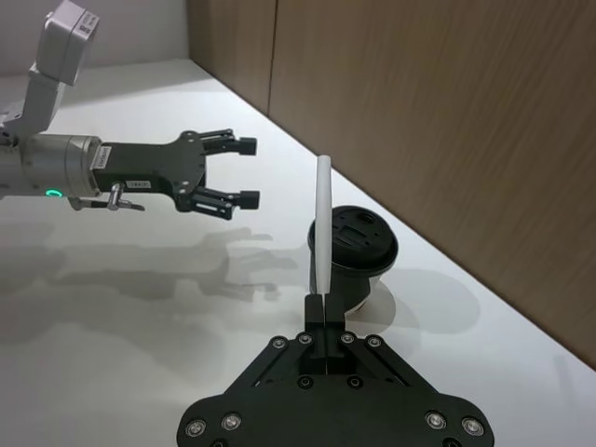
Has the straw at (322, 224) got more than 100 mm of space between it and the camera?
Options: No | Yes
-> Yes
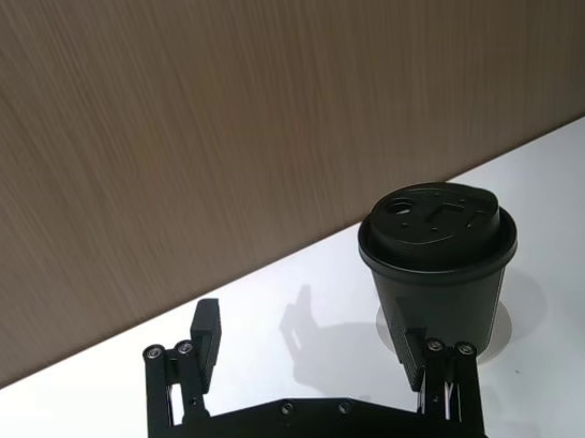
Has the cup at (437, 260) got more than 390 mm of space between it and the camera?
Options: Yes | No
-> No
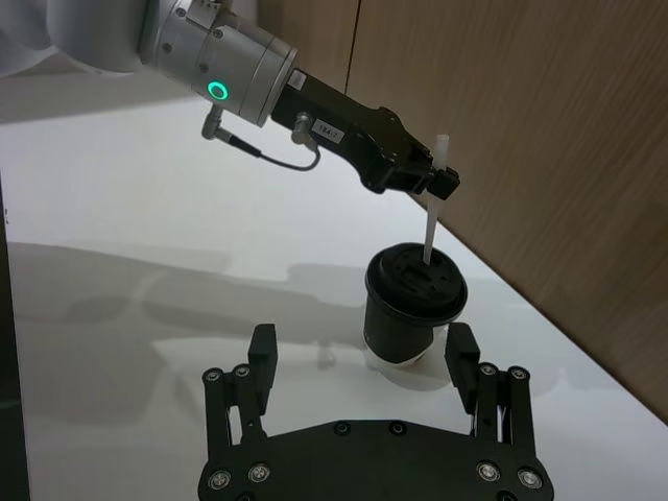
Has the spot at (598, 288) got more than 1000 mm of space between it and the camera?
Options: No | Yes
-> No
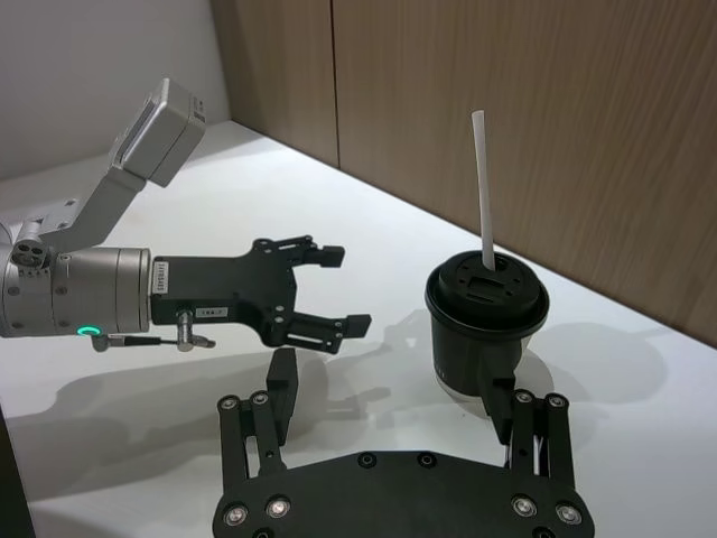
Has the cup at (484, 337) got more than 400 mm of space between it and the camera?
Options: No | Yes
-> No
